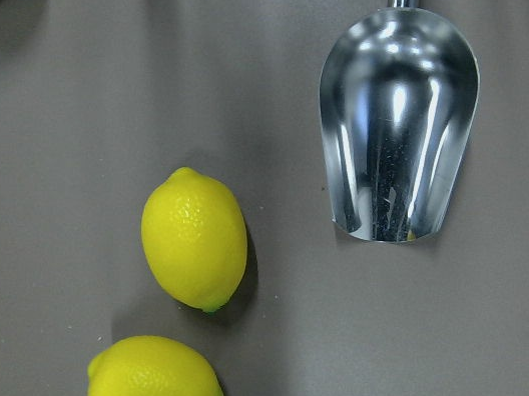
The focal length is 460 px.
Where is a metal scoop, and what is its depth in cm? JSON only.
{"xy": [400, 76], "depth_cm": 28.2}
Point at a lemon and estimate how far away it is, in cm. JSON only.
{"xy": [192, 226], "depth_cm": 27.3}
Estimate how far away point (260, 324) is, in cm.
33.1
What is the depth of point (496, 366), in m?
0.315
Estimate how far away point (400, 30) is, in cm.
27.8
